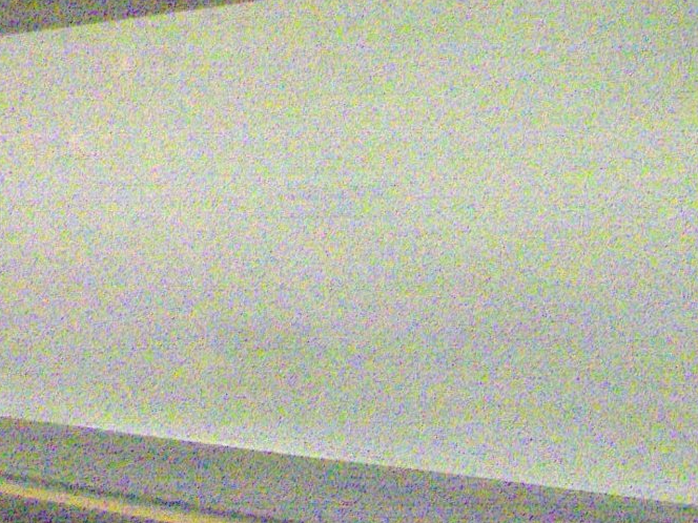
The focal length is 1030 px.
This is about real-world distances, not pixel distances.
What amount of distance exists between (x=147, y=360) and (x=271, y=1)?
105 inches

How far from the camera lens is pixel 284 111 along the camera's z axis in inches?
279

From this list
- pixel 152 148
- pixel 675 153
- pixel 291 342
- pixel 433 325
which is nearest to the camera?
pixel 675 153

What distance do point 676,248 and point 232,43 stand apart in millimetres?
3193

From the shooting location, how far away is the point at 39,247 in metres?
8.23

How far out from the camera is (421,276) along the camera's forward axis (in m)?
6.72

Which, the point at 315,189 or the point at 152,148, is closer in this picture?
the point at 315,189

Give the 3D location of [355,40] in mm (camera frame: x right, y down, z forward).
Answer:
(33, -1384, 6700)

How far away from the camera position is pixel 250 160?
7279 millimetres

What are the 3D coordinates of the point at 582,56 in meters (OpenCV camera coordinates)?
(1.35, -1.16, 6.15)

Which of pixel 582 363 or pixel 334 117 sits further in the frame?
pixel 334 117

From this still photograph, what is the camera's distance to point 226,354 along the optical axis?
7.32m

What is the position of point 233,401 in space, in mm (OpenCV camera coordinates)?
(-813, 936, 7194)

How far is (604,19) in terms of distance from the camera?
604 cm

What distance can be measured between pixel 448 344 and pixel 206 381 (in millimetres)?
1822

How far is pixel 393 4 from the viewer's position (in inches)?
257

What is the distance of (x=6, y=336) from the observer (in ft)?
27.1

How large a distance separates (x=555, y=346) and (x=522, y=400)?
370 mm

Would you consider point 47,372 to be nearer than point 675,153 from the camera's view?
No

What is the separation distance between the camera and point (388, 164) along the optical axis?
6.80 metres

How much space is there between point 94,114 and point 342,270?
94.7 inches

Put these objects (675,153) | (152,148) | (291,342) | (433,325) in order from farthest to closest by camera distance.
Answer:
(152,148) → (291,342) → (433,325) → (675,153)

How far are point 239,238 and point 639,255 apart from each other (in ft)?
8.98
